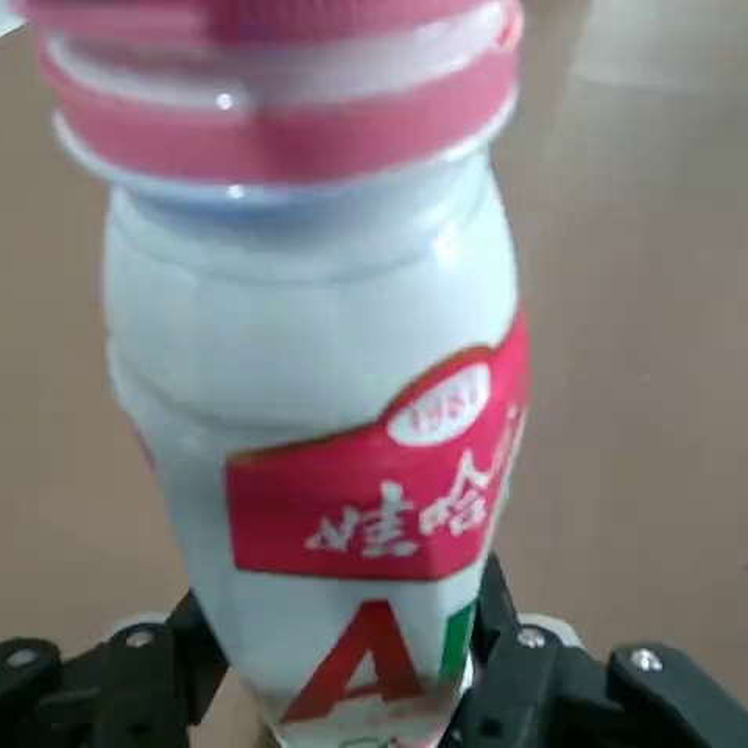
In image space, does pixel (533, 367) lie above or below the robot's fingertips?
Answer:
above
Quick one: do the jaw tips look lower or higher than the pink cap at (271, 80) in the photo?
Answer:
lower
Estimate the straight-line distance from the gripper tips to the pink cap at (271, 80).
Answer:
about 13.3 cm
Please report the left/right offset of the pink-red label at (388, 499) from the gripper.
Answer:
right: 0.9 cm
